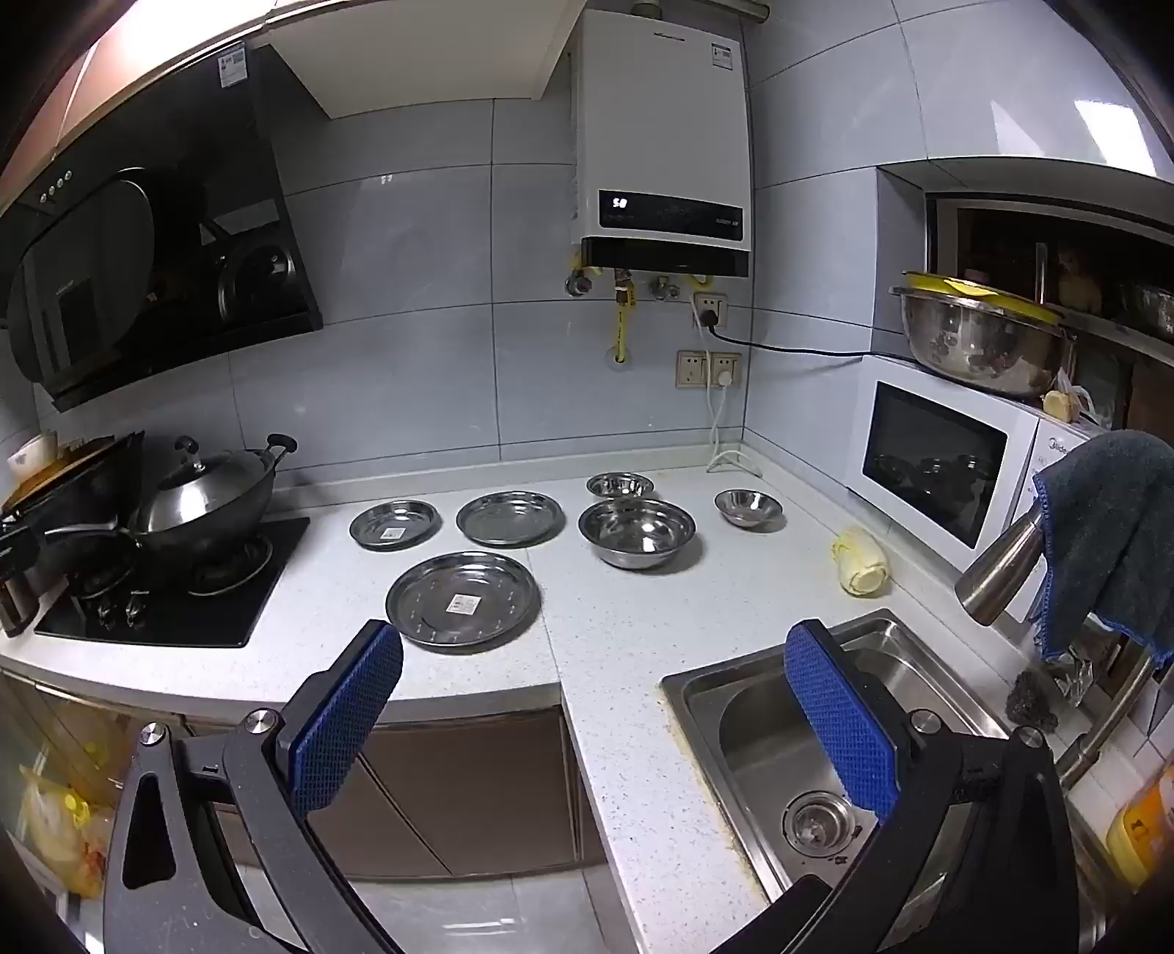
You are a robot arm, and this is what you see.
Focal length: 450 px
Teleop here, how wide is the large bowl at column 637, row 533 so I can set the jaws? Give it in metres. roughly 0.176 m
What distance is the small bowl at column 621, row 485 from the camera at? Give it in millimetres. I'd estimate 890 mm.
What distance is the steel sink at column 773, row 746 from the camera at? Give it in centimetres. I'd estimate 42.1 cm.
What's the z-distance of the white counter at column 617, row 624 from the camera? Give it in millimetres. I'd say 559 mm.
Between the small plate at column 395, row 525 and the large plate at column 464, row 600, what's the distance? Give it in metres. approx 0.279 m
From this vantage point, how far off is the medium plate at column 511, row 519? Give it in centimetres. 80.8 cm.
